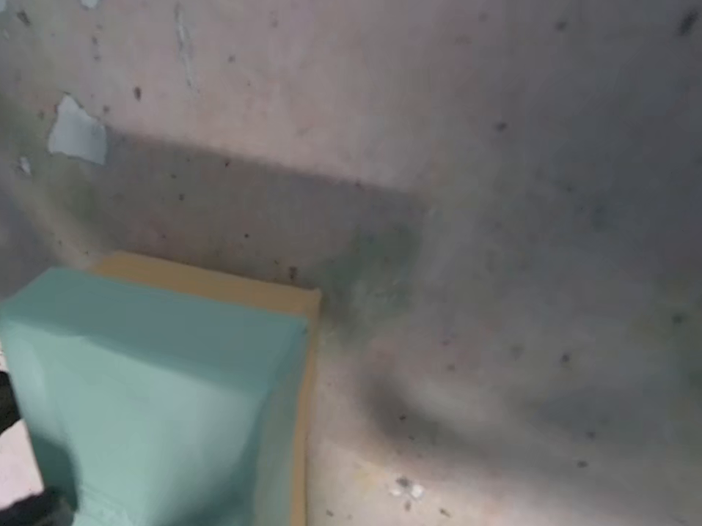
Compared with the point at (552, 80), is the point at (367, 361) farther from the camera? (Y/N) Y.
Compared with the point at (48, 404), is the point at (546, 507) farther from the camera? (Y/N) Y.
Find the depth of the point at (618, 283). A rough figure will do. Approx. 3 inches.
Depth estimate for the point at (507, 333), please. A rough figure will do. Approx. 4 inches.
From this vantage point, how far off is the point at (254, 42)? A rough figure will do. Approx. 3 inches.
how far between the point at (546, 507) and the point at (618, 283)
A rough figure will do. Approx. 2 inches.
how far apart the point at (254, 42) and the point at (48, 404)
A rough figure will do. Approx. 3 inches.
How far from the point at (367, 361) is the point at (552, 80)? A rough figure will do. Approx. 2 inches.
